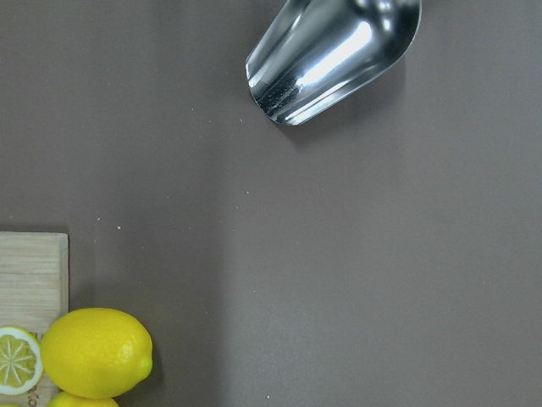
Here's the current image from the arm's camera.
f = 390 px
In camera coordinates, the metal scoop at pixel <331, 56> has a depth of 12.5 in.
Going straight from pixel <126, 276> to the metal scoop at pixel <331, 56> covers 10.2 in.
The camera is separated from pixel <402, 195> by 13.5 in.
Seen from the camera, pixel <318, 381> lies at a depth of 13.7 in.
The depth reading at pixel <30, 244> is 13.3 in.
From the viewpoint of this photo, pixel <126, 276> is 13.9 in away.
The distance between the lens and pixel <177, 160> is 13.8 in.
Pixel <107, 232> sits 13.9 in from the camera.
